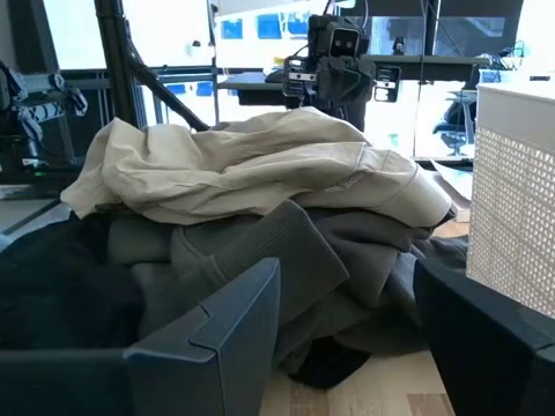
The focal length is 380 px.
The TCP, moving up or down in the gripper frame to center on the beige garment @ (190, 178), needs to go 0.032 m down.
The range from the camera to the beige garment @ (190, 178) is 0.320 m.
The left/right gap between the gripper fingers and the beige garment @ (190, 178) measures 0.115 m left.
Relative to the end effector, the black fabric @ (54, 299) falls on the left.
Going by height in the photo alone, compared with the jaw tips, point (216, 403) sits lower.
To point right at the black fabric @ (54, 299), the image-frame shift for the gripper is down.
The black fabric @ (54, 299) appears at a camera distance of 0.251 m.
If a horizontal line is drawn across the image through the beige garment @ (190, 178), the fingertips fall below it.
